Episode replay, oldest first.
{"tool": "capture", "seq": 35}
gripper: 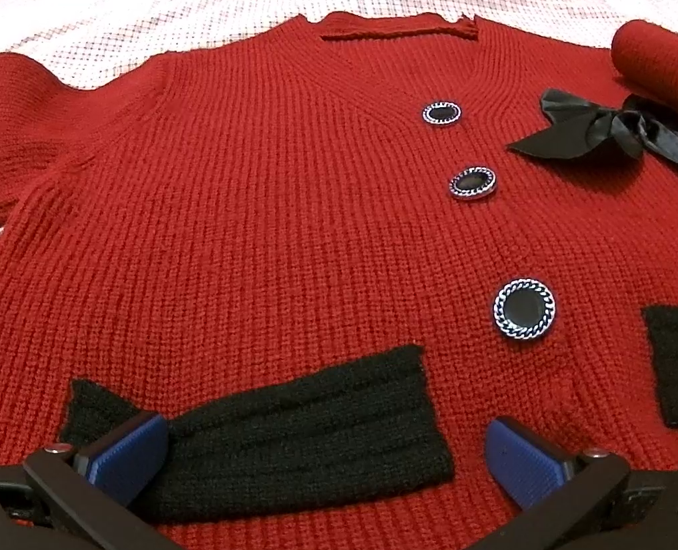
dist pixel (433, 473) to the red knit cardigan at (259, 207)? 134 millimetres
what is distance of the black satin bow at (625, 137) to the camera 244 millimetres
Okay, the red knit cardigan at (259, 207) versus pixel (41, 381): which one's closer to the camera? pixel (41, 381)
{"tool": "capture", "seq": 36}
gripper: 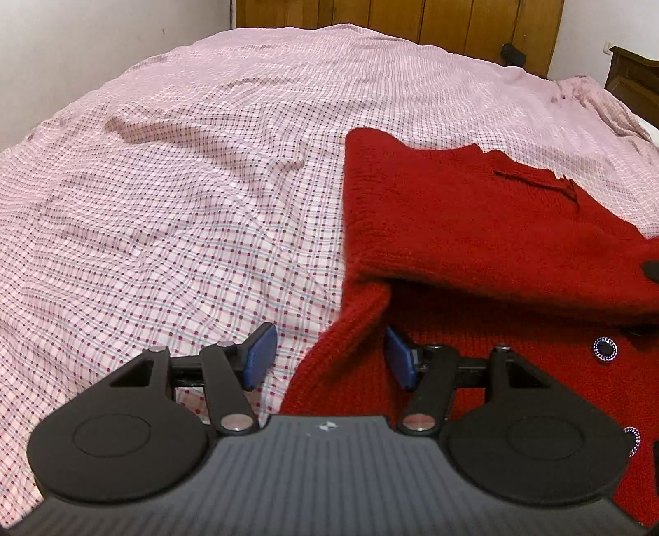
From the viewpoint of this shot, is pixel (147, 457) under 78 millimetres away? yes
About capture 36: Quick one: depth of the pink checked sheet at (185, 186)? 234 millimetres
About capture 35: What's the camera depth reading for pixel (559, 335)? 157 millimetres
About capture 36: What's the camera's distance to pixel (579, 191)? 281 millimetres
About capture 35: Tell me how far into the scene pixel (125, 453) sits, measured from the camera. 107 millimetres
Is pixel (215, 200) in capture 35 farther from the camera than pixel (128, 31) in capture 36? no
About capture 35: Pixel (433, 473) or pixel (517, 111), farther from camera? pixel (517, 111)
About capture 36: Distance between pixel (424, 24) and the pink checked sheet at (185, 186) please 2726 millimetres
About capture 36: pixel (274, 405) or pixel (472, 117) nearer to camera pixel (274, 405)
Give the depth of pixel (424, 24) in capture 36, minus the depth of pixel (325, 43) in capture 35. 1603 millimetres
